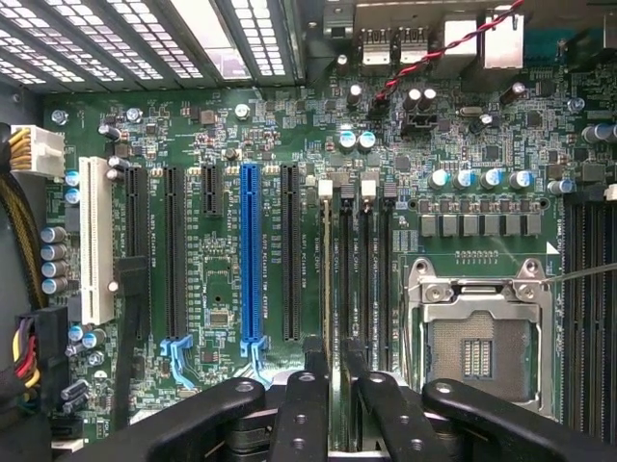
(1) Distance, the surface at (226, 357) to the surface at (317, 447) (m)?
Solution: Just about 0.142 m.
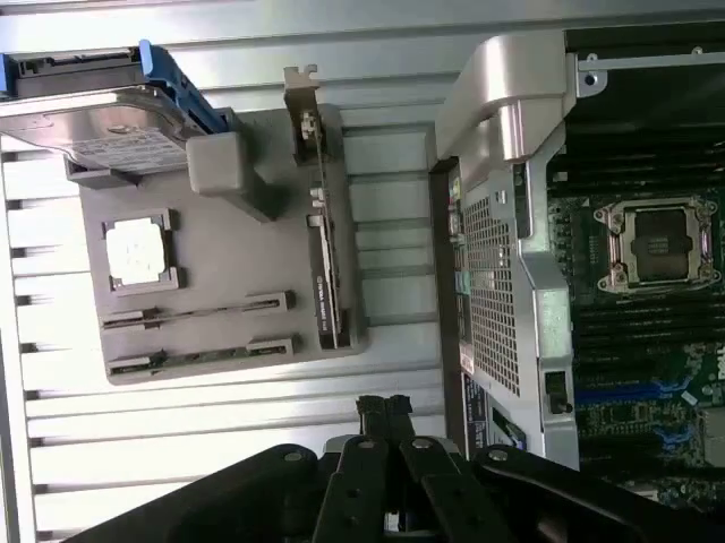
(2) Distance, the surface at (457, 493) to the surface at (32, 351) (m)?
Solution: Just about 0.410 m.
